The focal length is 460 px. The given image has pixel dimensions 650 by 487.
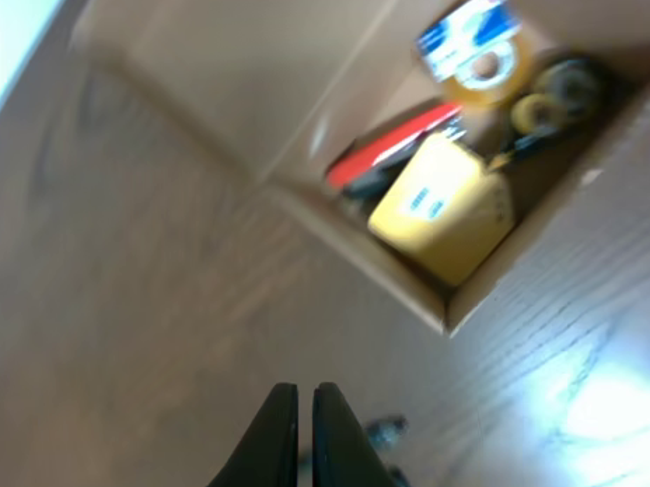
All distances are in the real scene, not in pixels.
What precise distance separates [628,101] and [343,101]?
0.585 feet

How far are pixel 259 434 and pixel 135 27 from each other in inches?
10.97

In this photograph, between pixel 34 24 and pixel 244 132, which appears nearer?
pixel 244 132

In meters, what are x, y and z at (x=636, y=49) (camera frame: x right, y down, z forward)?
(0.169, -0.105, 0.254)

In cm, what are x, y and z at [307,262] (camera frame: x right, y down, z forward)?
(-1.5, 1.5, 36.6)

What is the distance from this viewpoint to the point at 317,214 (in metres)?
0.275

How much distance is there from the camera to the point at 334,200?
35.0 cm

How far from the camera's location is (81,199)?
0.424 metres

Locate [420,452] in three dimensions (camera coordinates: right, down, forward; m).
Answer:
(0.072, 0.159, 0.348)

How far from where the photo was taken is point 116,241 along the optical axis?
16.34 inches

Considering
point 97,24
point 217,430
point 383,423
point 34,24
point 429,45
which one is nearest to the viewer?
point 97,24

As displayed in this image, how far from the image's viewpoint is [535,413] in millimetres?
326

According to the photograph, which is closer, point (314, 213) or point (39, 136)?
point (314, 213)

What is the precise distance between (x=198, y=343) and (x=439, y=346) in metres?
0.204

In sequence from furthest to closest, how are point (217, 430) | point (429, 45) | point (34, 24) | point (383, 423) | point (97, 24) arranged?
point (34, 24) → point (217, 430) → point (383, 423) → point (429, 45) → point (97, 24)

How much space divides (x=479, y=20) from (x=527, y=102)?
60 mm

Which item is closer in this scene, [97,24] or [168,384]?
[97,24]

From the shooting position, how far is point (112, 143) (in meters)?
0.412

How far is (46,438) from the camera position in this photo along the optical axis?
44.6cm

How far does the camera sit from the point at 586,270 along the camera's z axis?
31.4 cm

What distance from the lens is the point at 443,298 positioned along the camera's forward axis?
32.8 centimetres

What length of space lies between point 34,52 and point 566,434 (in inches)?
22.43

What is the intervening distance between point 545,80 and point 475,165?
7.1 centimetres
